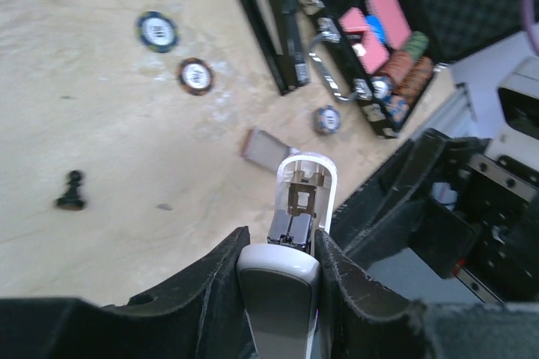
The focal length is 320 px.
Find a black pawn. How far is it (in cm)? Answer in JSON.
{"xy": [70, 202], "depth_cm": 25.5}
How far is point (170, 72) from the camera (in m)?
0.326
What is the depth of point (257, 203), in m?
0.387
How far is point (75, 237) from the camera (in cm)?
27.1
